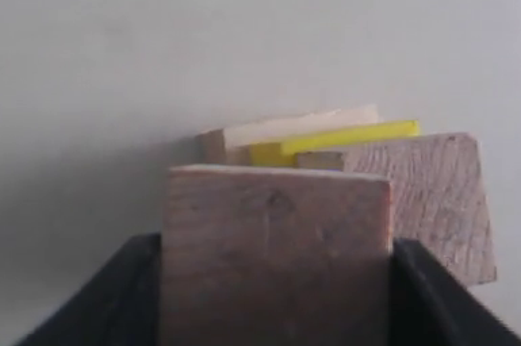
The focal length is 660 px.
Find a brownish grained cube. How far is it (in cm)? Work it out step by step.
Location: (278, 253)
Opposite edges: (161, 285), (387, 293)
Apparent size = √((387 - 161)² + (293 - 285)²) = 226 px
Physical size ≈ 3.7 cm
Distance = focal length · physical size / apparent size = 660 · 3.7 / 226 = 10.8 cm
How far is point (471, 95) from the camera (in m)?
0.42
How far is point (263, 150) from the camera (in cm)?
28.7
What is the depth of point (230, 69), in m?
0.39
